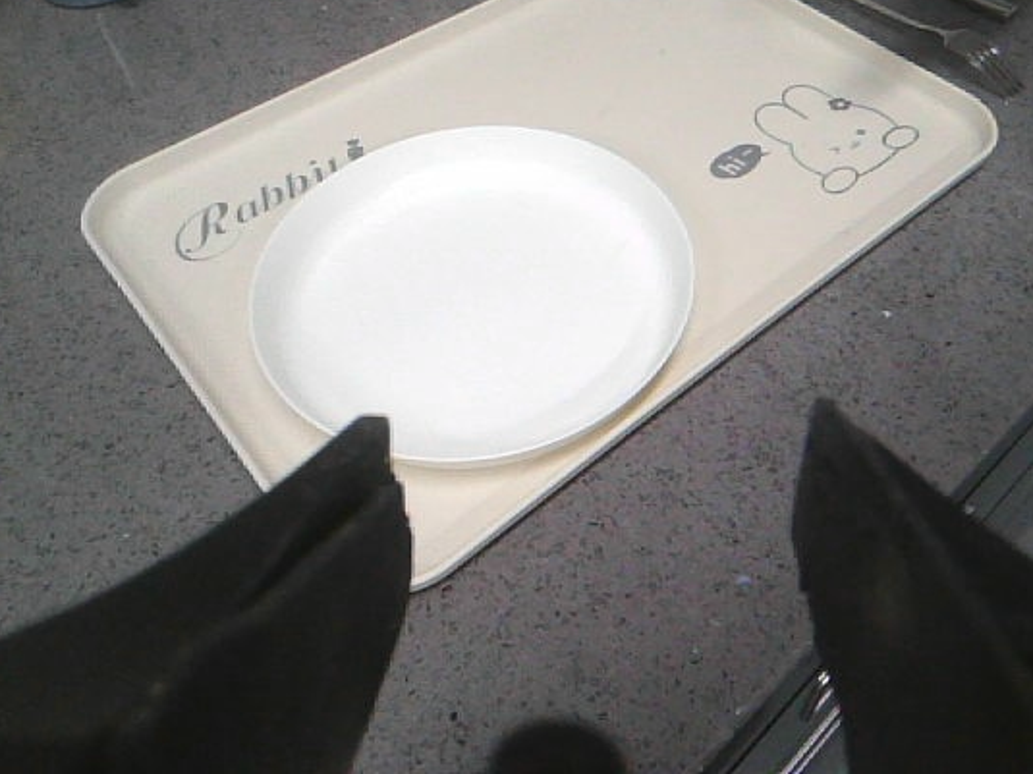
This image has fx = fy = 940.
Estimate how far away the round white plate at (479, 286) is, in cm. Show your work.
Physical size ≈ 18.1 cm
Opposite edges: (251, 297), (692, 297)
Size in the image = 692 − 251 = 441 px
Distance = focal length × physical size / size in the image = 940 × 18.1 / 441 = 38.6 cm
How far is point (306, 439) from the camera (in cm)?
36.5
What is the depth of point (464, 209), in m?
0.44
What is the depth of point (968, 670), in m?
0.08
